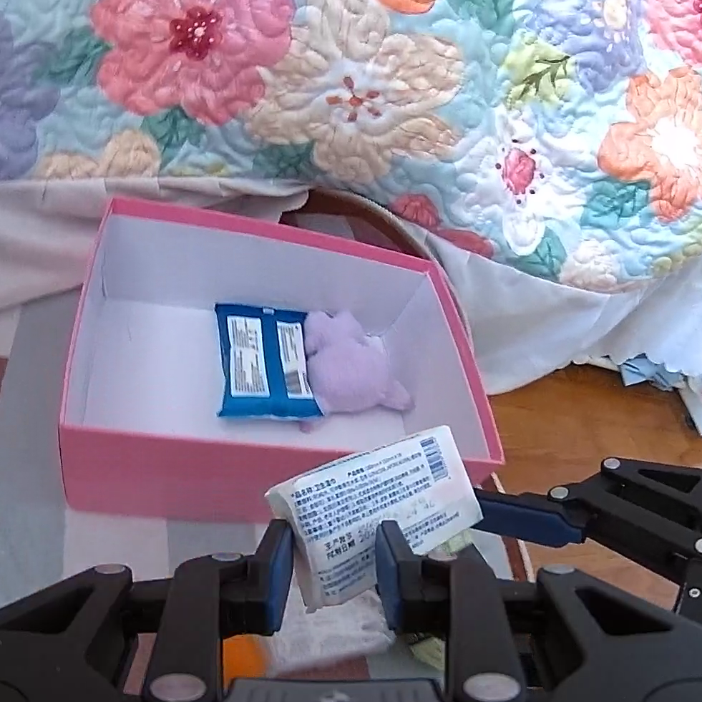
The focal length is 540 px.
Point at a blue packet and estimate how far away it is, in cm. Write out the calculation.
Location: (260, 340)
Edges: (221, 363), (305, 360)
Size in the image = √((305 − 221)² + (363 − 360)²) = 84 px
True size ≈ 6.8 cm
Distance from the camera = focal length × true size / size in the image = 540 × 6.8 / 84 = 43.7 cm
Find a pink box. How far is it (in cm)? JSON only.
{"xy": [145, 446], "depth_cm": 26.1}
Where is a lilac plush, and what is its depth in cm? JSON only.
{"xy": [348, 366], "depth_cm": 44.1}
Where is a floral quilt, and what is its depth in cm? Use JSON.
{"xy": [586, 127], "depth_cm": 36.6}
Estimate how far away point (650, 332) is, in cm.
62.9
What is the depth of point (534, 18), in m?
0.29
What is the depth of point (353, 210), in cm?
45.0
